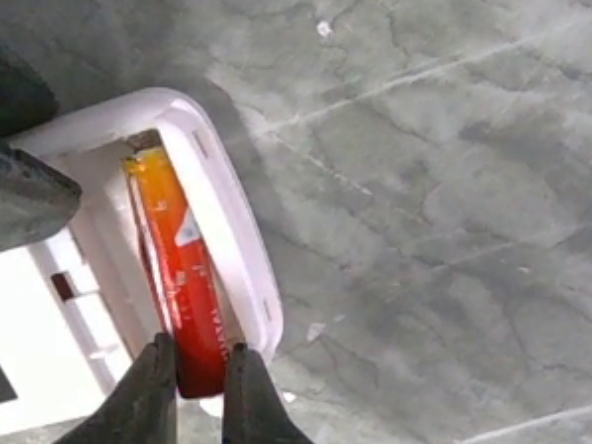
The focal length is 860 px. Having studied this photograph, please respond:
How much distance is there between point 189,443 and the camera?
0.10m

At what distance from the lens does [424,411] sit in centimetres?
17.4

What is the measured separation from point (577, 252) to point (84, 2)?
9.5 centimetres

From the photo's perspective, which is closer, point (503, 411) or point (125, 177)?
point (125, 177)

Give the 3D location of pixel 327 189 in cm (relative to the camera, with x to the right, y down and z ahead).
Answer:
(0.5, -0.6, 15.2)

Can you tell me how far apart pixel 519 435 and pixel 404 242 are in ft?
0.17

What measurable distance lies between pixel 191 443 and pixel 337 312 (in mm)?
71

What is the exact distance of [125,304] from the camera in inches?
6.10

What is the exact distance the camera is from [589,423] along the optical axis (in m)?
0.17

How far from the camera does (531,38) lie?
138mm

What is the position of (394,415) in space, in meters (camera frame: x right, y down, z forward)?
(0.020, 0.039, 0.175)

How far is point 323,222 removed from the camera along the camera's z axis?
15.5 centimetres

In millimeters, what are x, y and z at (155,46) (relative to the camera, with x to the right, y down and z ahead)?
(-23, -29, 142)

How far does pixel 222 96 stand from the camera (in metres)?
0.15

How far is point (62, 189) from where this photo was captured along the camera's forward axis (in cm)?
13.1

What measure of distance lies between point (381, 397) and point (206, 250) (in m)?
0.05

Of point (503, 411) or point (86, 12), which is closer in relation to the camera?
point (86, 12)

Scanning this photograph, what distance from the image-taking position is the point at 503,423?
174mm

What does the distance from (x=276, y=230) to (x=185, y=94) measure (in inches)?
1.18
